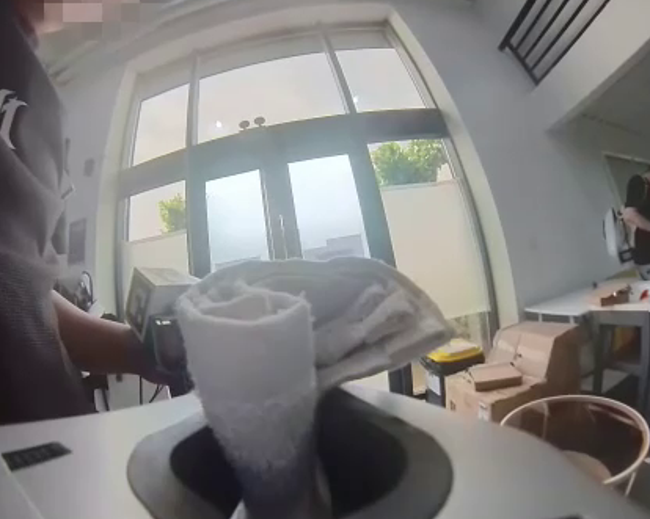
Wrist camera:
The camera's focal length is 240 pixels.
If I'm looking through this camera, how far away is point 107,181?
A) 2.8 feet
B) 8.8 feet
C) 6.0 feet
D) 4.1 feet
C
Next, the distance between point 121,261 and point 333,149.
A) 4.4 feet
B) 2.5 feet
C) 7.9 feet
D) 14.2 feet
C
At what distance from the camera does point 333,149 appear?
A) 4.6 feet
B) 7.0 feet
B
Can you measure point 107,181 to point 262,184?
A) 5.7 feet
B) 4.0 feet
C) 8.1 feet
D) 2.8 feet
A
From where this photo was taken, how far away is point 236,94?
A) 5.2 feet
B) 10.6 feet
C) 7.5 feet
C
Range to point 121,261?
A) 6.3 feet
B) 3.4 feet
A
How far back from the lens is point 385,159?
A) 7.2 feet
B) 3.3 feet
A
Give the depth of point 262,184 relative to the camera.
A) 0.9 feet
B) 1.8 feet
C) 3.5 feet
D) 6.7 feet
D
